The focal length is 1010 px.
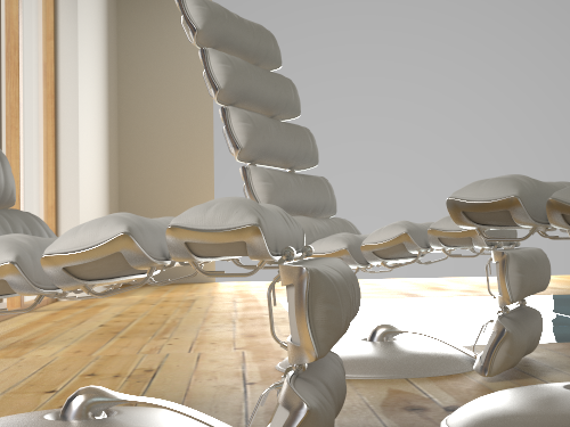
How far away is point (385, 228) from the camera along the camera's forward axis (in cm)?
239

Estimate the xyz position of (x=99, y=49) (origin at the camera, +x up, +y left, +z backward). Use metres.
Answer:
(1.11, 1.24, -6.95)

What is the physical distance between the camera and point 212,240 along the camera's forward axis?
1311mm

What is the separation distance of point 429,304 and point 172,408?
3488 millimetres

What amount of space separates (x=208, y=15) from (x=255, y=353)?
1004mm

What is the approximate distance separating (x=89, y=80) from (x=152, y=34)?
176 centimetres

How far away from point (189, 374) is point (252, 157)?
1.87 ft

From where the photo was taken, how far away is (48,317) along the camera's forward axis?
4.64m

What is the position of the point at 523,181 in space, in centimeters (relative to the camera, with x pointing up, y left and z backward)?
(5, -39, -162)

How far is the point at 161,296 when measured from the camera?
20.2ft

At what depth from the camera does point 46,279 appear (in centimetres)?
143

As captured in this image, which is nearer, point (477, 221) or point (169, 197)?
point (477, 221)

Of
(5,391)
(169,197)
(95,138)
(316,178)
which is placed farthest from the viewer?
(169,197)

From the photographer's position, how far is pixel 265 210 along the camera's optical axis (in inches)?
57.0

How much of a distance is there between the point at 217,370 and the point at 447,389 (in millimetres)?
680

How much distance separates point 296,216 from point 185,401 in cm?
62

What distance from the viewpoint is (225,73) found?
255cm

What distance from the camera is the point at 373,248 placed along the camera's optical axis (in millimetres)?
2378

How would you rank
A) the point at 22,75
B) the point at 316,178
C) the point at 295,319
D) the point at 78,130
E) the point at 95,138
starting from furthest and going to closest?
the point at 95,138, the point at 78,130, the point at 22,75, the point at 316,178, the point at 295,319

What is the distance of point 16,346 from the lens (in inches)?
132

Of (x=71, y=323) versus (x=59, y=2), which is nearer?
(x=71, y=323)

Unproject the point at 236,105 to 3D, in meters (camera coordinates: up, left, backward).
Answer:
(0.29, 0.13, -2.69)

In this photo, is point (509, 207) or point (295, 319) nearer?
point (295, 319)
